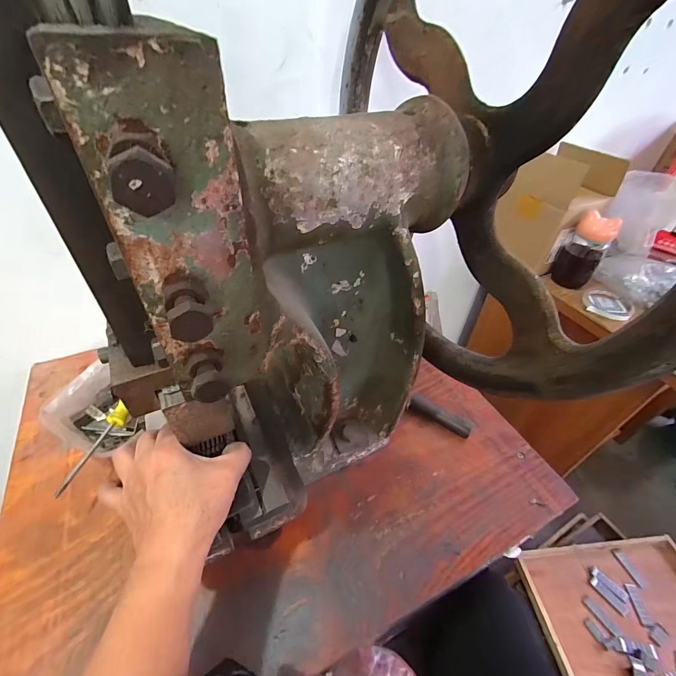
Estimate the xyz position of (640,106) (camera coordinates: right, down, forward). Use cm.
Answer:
(69.8, -53.5, 79.3)

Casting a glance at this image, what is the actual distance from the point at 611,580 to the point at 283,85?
1.213 metres

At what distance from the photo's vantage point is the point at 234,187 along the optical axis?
0.139 m

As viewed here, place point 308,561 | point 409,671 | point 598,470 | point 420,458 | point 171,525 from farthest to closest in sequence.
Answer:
point 598,470, point 409,671, point 420,458, point 308,561, point 171,525

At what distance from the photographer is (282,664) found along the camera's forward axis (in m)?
0.295

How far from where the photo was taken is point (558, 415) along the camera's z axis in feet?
2.699

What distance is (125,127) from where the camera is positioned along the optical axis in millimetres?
111

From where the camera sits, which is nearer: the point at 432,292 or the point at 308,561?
the point at 308,561

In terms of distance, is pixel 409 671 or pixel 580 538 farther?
pixel 580 538

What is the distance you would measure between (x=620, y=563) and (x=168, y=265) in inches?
47.56

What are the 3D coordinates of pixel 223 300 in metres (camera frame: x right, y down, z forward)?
(-0.056, -0.018, 0.169)

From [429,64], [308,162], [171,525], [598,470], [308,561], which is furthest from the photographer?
[598,470]

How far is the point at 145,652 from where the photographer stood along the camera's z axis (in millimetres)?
198

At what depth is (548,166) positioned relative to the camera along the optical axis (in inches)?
27.84

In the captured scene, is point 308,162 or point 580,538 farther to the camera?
point 580,538

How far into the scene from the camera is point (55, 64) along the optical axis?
0.096m

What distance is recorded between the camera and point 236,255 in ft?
0.516

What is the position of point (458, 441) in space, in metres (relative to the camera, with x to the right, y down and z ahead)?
(0.160, 0.138, 0.458)

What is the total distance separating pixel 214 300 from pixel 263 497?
0.678ft

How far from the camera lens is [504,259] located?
282 millimetres

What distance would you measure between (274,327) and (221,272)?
7.0cm

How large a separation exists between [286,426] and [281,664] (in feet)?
0.655

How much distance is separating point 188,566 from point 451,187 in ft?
1.030
